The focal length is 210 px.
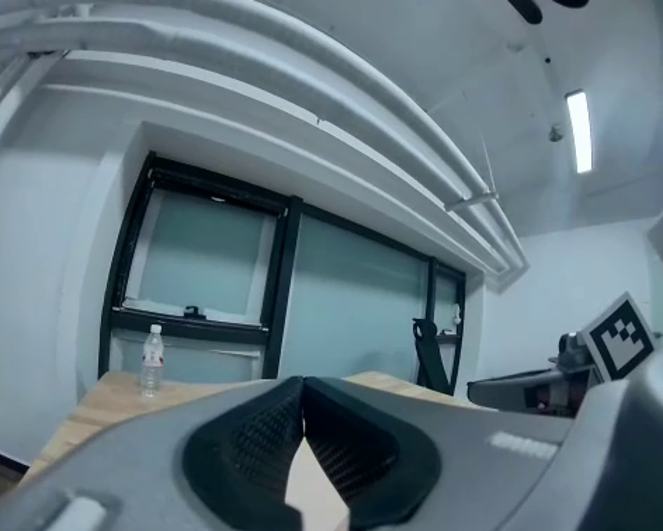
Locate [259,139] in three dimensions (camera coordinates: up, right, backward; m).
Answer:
(0.663, -0.359, -0.978)

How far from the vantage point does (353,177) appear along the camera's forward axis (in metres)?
1.340

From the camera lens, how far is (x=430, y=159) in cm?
121.6

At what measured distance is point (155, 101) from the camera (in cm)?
67.9

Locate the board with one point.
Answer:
(313, 488)

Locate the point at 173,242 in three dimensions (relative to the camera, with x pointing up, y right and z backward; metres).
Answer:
(0.137, -0.857, -0.970)

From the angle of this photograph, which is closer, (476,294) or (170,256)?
(170,256)

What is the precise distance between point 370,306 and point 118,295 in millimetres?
1719

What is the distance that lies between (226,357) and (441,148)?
5.532ft

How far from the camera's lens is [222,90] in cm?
77.5

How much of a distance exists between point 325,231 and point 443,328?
1926 millimetres

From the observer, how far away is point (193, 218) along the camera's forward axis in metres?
1.043

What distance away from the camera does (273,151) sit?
1.019 metres

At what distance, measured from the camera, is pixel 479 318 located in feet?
8.205

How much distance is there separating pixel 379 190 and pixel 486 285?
89.14 inches

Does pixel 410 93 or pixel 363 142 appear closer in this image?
pixel 363 142

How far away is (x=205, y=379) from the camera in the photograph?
3.201 feet

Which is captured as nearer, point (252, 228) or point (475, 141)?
point (252, 228)
